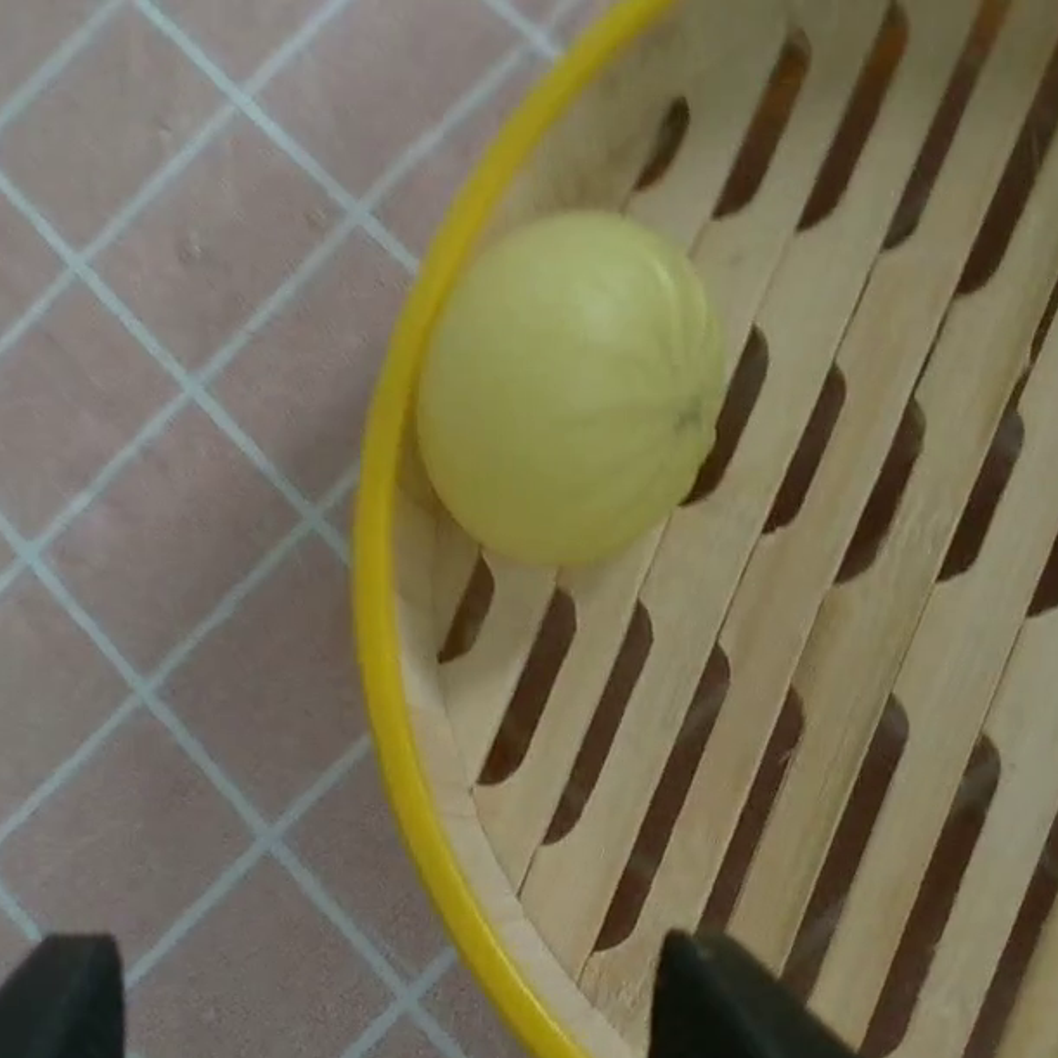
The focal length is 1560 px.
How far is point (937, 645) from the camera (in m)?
0.248
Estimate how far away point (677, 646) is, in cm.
25.7
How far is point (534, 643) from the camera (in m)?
0.265
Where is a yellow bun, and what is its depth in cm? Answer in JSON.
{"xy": [568, 385], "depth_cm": 22.9}
